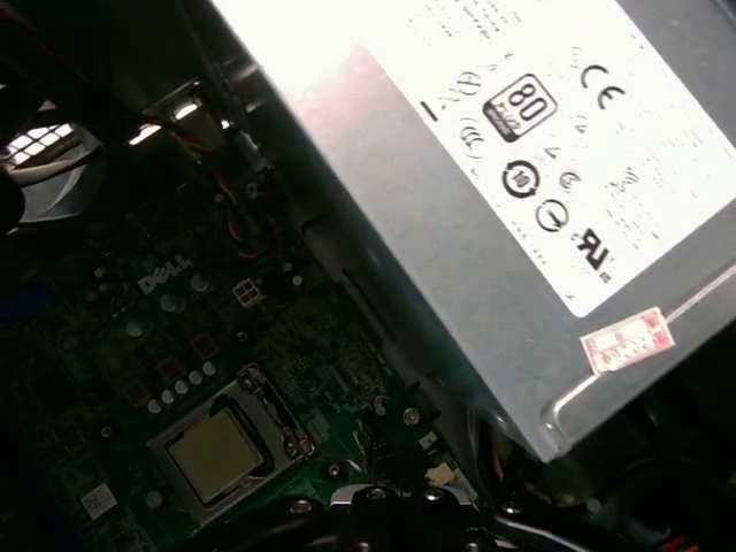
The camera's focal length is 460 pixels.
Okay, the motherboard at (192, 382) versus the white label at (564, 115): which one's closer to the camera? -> Closer: the white label
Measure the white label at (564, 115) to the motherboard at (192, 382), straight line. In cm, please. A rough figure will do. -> Roughly 18 centimetres.
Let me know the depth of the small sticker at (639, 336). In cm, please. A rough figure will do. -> That's 8 centimetres.
